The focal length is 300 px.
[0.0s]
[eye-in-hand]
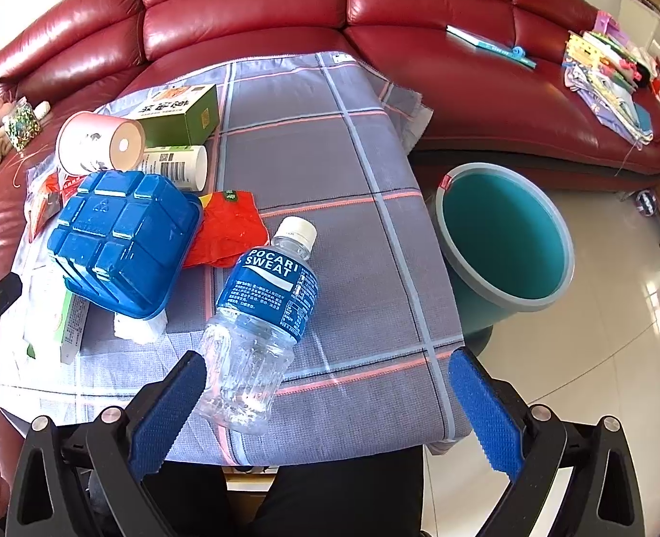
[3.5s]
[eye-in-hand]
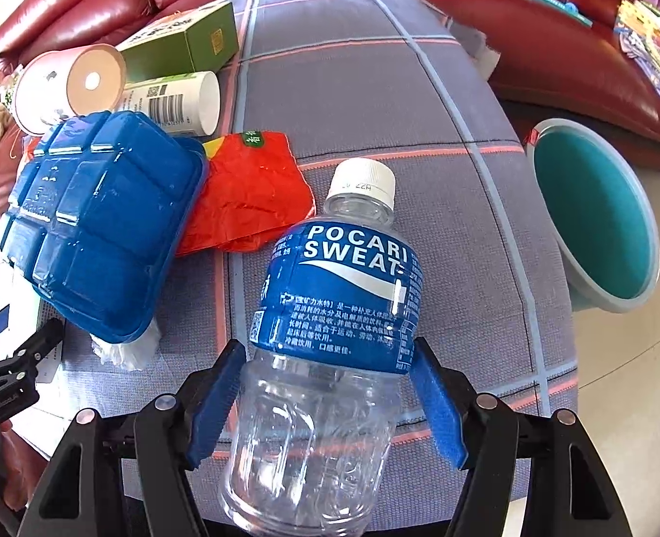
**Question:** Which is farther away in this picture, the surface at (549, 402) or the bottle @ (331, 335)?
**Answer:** The surface at (549, 402)

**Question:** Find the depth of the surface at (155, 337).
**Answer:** Approximately 141 millimetres

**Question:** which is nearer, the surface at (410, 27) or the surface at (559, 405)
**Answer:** The surface at (559, 405)

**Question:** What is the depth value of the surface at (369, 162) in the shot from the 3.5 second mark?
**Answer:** Approximately 126 millimetres

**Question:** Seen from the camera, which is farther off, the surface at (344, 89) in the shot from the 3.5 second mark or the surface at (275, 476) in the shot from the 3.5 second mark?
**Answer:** The surface at (344, 89) in the shot from the 3.5 second mark

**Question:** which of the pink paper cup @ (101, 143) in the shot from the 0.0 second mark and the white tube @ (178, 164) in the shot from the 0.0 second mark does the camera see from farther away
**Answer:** The white tube

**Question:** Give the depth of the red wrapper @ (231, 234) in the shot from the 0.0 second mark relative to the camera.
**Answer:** Approximately 249 millimetres

